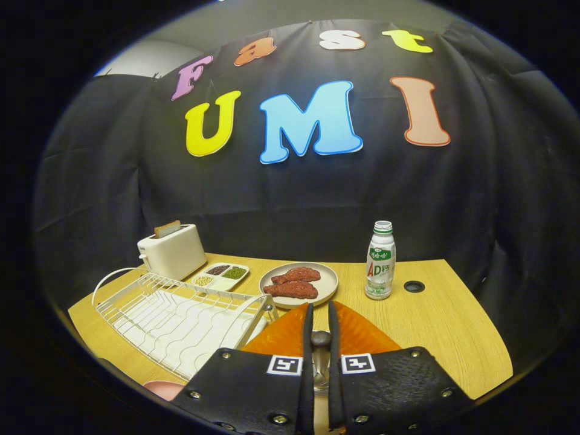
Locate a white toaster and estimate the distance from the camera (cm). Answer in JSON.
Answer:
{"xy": [172, 249], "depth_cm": 54.2}

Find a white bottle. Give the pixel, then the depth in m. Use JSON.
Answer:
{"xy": [380, 261], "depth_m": 0.344}

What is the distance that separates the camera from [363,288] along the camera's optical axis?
16.80 inches

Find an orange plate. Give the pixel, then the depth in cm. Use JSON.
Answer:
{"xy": [282, 335], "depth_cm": 8.9}

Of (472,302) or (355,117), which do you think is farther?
(355,117)

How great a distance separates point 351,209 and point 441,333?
17.91 inches

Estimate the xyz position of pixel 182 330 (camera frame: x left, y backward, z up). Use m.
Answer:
(0.248, -0.314, -0.270)

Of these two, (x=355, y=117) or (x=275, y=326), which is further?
(x=355, y=117)

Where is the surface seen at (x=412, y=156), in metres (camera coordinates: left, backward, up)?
(-0.341, -0.464, 0.207)

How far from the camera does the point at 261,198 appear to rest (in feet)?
2.258

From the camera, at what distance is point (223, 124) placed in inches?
26.88

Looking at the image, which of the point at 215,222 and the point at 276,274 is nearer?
the point at 276,274

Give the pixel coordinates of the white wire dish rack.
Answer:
(170,317)

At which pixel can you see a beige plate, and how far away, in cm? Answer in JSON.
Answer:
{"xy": [328, 283], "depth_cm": 46.7}

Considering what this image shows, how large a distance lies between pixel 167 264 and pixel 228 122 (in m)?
0.622

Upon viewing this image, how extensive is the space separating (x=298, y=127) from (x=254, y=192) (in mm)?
294

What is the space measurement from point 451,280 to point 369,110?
59.4 cm

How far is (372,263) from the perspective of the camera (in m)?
0.358

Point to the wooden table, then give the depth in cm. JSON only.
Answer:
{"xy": [448, 326], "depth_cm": 21.4}

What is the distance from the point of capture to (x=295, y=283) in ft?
1.541

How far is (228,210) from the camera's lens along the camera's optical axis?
75.3 centimetres

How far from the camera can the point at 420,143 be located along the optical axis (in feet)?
1.454

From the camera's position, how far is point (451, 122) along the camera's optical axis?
38.6 centimetres
